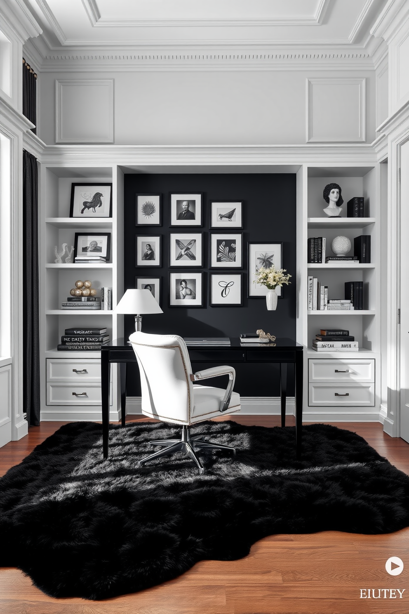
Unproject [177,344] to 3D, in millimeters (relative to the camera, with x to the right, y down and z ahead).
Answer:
(-163, 232, 2648)

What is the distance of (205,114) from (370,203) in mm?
1838

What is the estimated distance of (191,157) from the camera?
410cm

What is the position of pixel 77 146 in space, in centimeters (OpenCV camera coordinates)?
(-120, -151, 405)

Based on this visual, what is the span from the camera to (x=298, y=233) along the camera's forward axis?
170 inches

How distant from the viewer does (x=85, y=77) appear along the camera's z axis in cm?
423

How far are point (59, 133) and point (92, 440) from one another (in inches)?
116

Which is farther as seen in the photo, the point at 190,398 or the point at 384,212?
the point at 384,212

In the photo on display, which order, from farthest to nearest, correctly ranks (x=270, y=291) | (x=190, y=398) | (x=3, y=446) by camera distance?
(x=270, y=291)
(x=3, y=446)
(x=190, y=398)

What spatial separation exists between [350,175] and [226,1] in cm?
197

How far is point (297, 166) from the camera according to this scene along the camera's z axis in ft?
13.7

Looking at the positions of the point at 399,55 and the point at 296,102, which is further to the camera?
the point at 296,102

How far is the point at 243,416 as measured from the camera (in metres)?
4.32

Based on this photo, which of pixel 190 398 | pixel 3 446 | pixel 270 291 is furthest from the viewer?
pixel 270 291

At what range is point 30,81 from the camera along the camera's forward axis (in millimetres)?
4035

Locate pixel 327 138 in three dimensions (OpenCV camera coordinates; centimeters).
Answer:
(120, -164, 420)

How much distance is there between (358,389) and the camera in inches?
163

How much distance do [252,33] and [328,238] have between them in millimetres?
2047

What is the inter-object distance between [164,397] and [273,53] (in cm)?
342

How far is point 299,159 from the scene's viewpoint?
13.5 feet

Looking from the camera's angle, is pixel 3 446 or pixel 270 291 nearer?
pixel 3 446

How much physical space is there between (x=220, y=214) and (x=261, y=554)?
126 inches

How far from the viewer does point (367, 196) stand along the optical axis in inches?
171
